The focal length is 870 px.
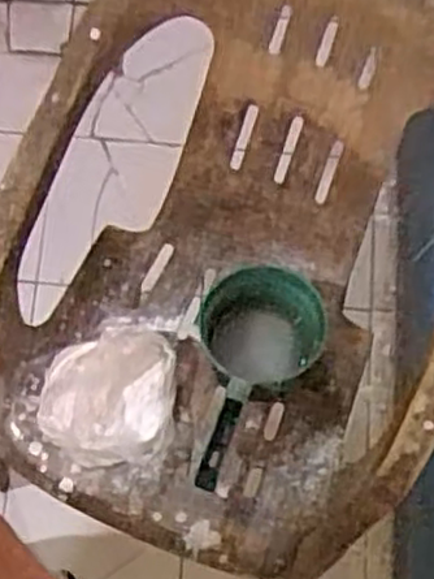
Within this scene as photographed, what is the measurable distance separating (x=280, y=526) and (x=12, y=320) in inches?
15.85

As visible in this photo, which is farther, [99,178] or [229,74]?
[99,178]

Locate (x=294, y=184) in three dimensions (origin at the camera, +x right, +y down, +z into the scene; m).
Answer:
(0.092, -0.126, 1.117)

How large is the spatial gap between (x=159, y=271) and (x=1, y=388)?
265mm

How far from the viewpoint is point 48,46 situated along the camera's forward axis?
6.009 feet

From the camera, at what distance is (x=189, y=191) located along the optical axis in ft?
3.82

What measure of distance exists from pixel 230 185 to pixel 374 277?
1.828ft

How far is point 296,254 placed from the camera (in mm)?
1185

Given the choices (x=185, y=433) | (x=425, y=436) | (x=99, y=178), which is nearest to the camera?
(x=425, y=436)

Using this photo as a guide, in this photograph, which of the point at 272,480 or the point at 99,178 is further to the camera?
the point at 99,178

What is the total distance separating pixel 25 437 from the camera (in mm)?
1071

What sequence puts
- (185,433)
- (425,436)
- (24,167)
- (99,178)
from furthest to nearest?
(99,178) → (185,433) → (24,167) → (425,436)

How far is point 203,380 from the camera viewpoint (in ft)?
3.63

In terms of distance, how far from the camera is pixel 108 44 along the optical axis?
1005 mm

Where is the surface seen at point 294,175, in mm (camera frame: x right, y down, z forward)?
(91, -136, 1106)

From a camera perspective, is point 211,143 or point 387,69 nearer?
point 387,69

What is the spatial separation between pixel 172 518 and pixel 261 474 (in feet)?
0.40

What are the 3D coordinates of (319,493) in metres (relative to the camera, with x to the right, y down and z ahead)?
(0.121, 0.245, 1.043)

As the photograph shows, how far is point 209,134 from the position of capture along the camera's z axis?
1.10 meters

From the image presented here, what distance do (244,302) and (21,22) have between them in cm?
101.6

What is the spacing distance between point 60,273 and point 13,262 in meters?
0.68

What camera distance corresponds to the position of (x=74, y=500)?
1.05m

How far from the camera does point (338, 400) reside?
1112mm
